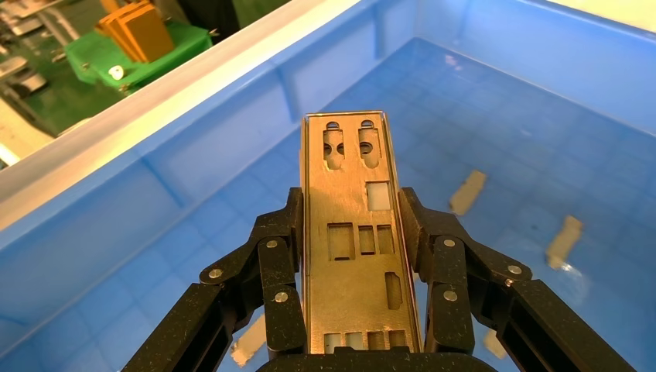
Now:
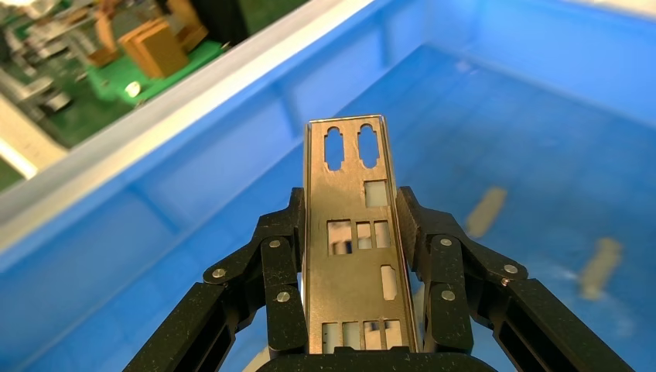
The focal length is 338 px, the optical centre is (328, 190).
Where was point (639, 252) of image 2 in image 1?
[597, 229]
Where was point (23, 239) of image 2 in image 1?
[44, 207]
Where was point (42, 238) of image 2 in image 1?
[61, 206]
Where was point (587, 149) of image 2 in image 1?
[558, 139]
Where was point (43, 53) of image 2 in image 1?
[15, 32]
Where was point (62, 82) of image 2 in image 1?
[37, 62]
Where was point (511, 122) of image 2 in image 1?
[492, 113]
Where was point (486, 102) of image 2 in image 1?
[471, 94]
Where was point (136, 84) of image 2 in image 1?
[119, 68]
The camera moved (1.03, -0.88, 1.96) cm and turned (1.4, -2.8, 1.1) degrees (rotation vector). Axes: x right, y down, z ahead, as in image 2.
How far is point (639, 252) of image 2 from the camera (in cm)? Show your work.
Match in image 1: (597, 229)
Lens distortion: small
Corrected for the turn = (597, 229) rotated by (-1.4, 2.8, -1.1) degrees = (627, 234)
Disparity in y = 234 - 252 = -18 px
Pixels from centre = 234 - 190 = 44 px
Depth = (focal length * move down - pixels from centre * move ahead) / disparity = (338 * (-0.88) - 44 * 1.96) / (-18) = (-297.44 - 86.24) / (-18) = -383.68 / (-18) = 21.3 cm
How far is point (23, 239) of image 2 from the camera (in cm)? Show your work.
Match in image 1: (44, 207)
Lens distortion: small
Corrected for the turn = (44, 207) rotated by (-1.4, 2.8, -1.1) degrees = (71, 220)
Disparity in x = 71 - 23 = 48 px
Pixels from centre = 71 - 328 = -257 px
Depth = (focal length * move right - pixels from centre * move ahead) / disparity = (338 * 1.03 - (-257) * 1.96) / 48 = (348.14 - (-503.72)) / 48 = 851.86 / 48 = 17.7 cm
